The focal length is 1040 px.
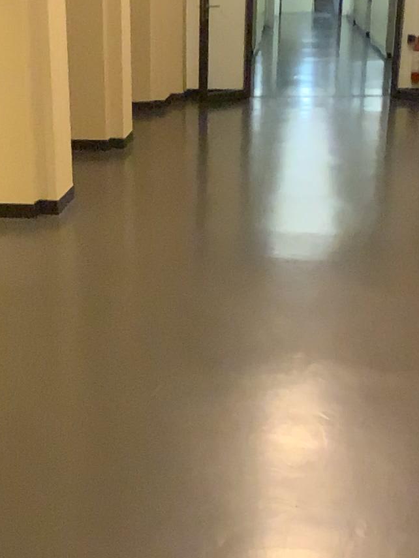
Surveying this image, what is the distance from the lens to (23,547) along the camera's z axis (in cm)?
264

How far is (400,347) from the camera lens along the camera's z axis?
4208 millimetres

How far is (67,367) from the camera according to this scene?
3934mm

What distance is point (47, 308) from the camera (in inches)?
182

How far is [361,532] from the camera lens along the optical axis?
2767mm

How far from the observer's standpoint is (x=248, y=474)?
3084 mm

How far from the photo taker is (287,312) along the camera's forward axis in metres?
4.59

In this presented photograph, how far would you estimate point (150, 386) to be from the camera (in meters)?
3.75
